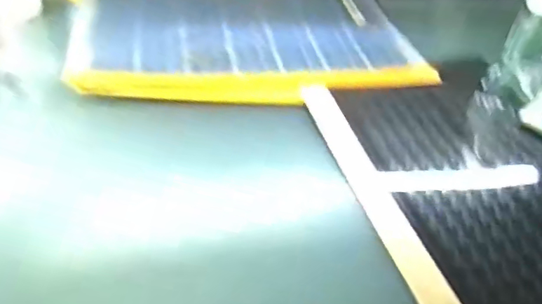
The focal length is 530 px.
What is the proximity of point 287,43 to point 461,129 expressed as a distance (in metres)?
0.315

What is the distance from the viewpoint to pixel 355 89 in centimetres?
80.5

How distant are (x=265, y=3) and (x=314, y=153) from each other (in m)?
0.436

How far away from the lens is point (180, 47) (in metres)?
0.851

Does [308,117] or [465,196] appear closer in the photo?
[465,196]

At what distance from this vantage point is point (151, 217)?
26.11 inches

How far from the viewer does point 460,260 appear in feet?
1.909

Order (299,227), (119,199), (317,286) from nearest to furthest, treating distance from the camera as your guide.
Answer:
1. (317,286)
2. (299,227)
3. (119,199)

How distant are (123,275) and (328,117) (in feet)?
1.151

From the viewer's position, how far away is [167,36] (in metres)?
0.876

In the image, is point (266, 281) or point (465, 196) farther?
point (465, 196)

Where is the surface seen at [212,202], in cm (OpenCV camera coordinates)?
(-7.6, 6.6, 68.5)

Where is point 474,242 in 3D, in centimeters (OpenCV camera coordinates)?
(23.0, 10.2, 60.3)

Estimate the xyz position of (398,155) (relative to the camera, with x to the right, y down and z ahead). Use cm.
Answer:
(17.0, 0.4, 70.8)

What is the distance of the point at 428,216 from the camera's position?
2.072 ft

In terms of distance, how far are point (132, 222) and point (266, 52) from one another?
36.8 cm

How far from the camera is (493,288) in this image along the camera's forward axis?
0.552 metres

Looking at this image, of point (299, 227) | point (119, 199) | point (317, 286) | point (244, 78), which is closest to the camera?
point (317, 286)

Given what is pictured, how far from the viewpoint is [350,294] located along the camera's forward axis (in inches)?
20.88

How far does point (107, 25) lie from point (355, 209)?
0.529m

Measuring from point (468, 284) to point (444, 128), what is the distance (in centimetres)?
28.8

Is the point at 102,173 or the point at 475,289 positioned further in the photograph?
the point at 102,173

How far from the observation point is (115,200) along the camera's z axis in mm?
685
